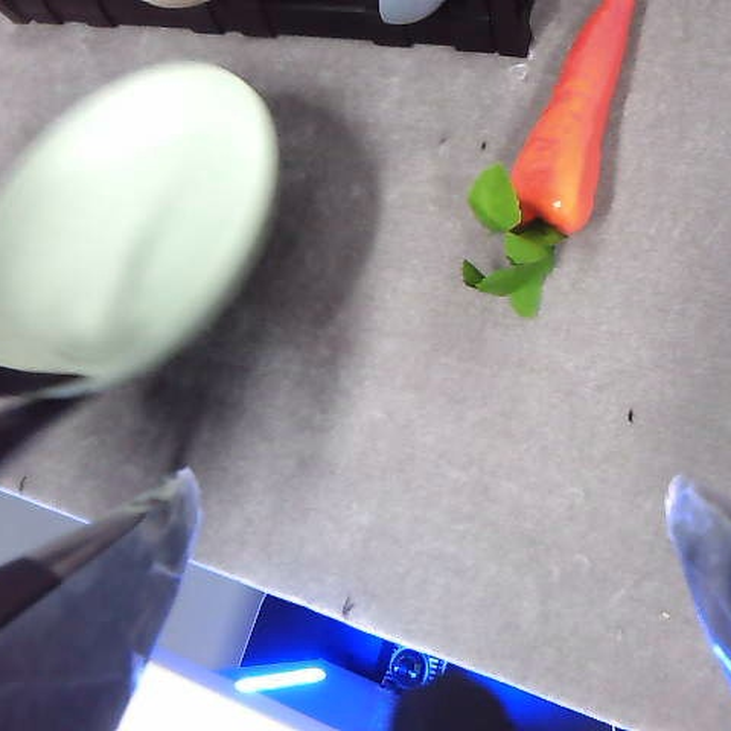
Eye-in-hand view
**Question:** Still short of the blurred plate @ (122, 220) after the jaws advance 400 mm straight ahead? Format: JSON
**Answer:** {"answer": false}

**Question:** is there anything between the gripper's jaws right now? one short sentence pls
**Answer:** the jaws are wide open and nothing is gripped between them.

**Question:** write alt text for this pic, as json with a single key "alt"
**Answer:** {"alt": "open gripper jaws over a grey surface with an orange-red carrot and a blurry pale green dish"}

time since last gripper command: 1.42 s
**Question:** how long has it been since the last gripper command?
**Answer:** 1.42 seconds

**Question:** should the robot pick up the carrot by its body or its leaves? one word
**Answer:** body

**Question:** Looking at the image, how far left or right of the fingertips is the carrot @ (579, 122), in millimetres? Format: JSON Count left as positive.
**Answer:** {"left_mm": -67}

